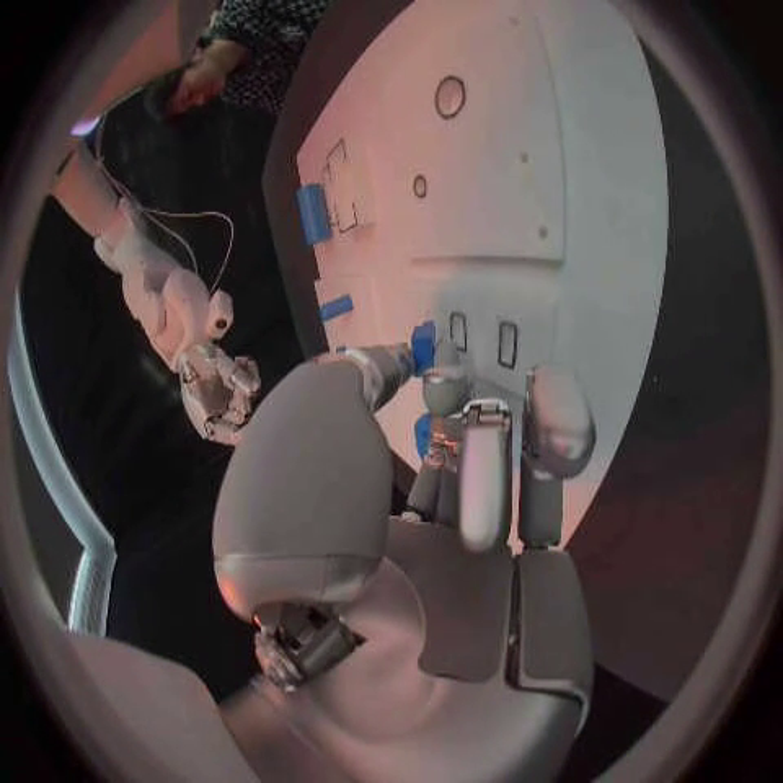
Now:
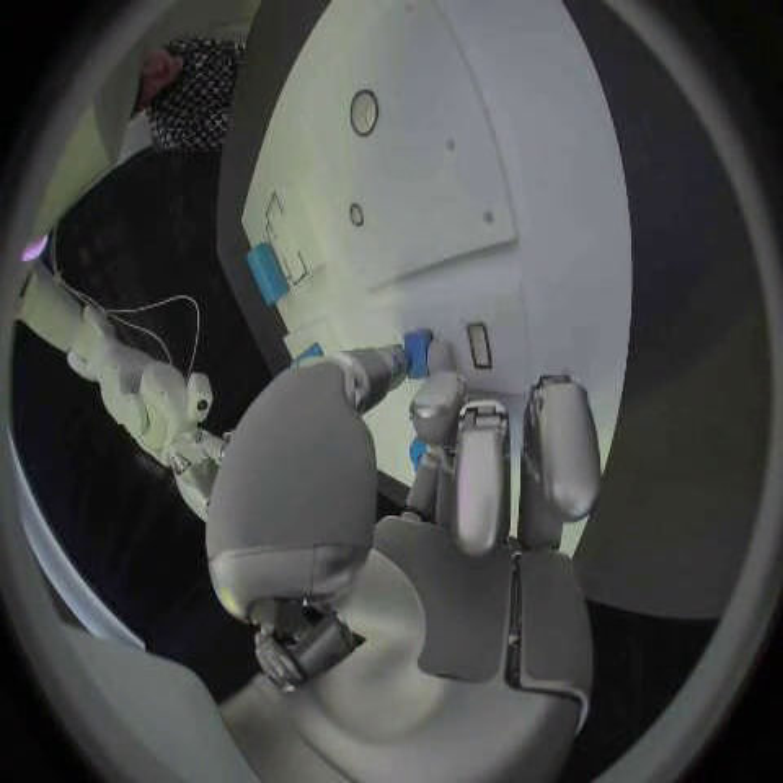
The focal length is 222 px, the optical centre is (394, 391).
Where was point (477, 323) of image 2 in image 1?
[510, 324]
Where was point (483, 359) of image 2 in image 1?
[507, 358]
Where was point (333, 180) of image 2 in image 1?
[404, 147]
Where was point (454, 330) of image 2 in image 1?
[487, 323]
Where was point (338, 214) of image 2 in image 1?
[401, 180]
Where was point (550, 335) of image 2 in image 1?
[573, 357]
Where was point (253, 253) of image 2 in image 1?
[302, 191]
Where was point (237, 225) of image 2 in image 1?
[290, 161]
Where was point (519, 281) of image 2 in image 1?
[556, 299]
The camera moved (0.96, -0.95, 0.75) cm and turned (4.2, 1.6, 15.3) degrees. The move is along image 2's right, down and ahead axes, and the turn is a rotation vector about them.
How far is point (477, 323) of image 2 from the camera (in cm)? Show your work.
Match in image 1: (510, 324)
Lens distortion: too large to triangulate
Depth ≈ 11.2 cm
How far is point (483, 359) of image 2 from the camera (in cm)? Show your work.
Match in image 1: (507, 358)
Lens distortion: too large to triangulate
Depth ≈ 11.9 cm
